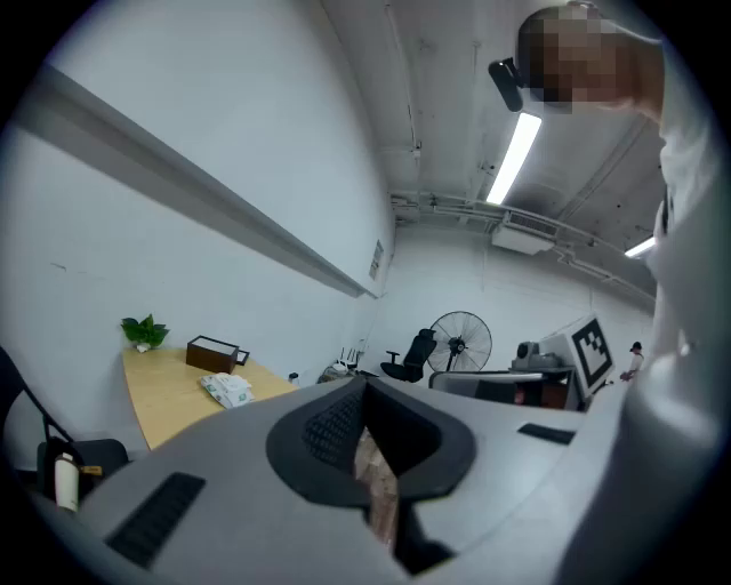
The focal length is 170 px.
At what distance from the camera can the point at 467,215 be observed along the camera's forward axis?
2.699 metres

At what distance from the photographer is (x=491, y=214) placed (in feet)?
8.088

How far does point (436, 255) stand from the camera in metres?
3.233

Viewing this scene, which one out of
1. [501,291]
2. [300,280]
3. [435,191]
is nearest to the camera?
[300,280]

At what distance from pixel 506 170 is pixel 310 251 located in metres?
2.170

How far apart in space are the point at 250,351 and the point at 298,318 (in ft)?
1.698

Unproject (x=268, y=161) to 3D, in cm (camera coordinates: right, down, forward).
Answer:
(-48.5, -66.4, 68.3)

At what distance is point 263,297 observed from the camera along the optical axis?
3.508ft

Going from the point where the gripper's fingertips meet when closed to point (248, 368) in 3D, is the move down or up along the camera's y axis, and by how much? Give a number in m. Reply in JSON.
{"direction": "down", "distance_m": 0.325}

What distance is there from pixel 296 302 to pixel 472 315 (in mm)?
1934

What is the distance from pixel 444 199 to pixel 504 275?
73.54 inches

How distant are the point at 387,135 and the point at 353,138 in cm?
69.1

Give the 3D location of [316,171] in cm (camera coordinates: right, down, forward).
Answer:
(-33.0, -83.3, 102.6)

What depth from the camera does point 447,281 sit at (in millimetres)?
3095

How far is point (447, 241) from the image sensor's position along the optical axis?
10.586 ft

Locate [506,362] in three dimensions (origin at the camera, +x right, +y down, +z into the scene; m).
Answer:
(2.599, 1.292, 2.518)

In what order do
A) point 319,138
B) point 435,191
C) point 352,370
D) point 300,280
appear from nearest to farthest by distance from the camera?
point 319,138
point 300,280
point 352,370
point 435,191

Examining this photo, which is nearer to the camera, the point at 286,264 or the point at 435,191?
the point at 286,264

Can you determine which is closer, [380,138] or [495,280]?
[380,138]

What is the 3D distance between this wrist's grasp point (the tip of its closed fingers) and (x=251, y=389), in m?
0.744

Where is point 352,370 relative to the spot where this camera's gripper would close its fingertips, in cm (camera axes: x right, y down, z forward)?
(-18.5, 105.0, 219.2)

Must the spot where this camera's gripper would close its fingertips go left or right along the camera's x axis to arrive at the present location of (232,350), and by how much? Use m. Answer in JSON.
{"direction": "left", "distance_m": 0.642}

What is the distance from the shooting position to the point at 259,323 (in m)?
1.078

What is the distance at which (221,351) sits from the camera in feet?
2.177

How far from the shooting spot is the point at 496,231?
2.612 m

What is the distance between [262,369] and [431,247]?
3395 millimetres
